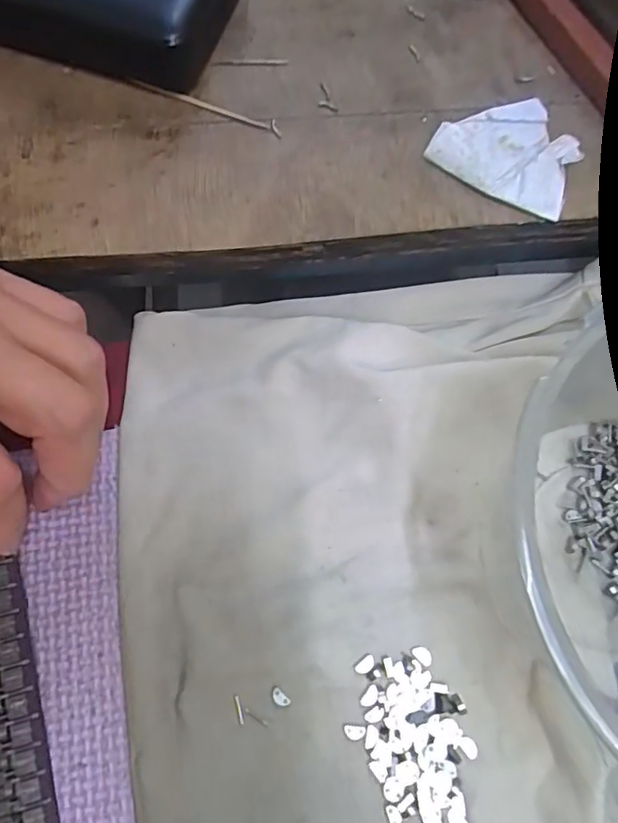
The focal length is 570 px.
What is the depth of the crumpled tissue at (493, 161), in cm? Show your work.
Endpoints: (426, 147), (563, 206)
True size ≈ 5.5 cm
Size in the image = √((563 - 426)² + (206 - 147)²) = 149 px
Depth = focal length × true size / size in the image = 570 × 5.5 / 149 = 21.0 cm
